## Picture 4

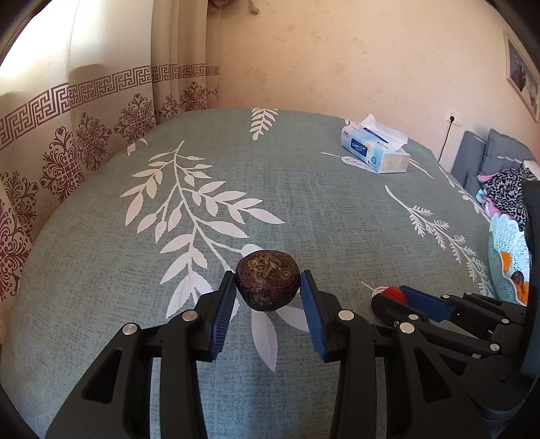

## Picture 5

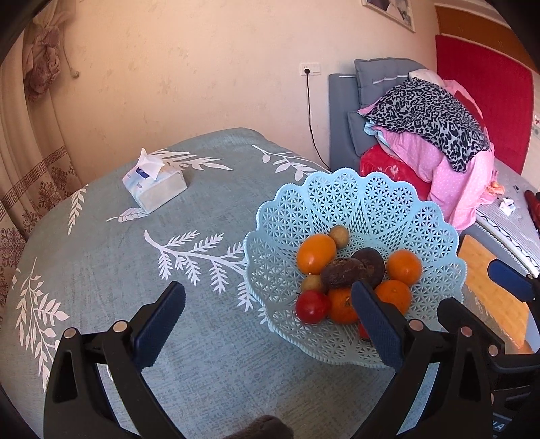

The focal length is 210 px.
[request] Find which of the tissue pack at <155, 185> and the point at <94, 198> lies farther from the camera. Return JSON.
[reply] {"answer": "point at <94, 198>"}
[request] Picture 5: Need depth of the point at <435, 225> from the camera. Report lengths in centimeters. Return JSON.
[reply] {"answer_cm": 17.2}
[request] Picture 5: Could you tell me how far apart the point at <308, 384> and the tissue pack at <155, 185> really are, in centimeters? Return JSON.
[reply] {"answer_cm": 33.9}
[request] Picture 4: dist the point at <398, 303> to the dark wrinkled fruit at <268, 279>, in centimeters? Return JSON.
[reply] {"answer_cm": 9.6}
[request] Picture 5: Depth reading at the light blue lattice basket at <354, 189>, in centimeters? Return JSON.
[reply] {"answer_cm": 23.9}
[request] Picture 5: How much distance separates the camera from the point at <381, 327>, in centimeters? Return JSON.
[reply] {"answer_cm": 7.2}
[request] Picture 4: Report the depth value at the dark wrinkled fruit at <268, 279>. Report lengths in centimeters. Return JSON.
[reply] {"answer_cm": 10.8}
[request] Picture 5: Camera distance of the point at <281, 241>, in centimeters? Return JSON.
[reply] {"answer_cm": 21.7}
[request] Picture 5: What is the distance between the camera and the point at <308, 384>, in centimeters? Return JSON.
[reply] {"answer_cm": 12.9}
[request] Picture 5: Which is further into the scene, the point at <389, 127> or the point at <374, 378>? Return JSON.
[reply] {"answer": "point at <389, 127>"}
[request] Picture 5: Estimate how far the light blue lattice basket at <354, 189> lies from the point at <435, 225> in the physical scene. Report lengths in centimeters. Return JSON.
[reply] {"answer_cm": 11.0}
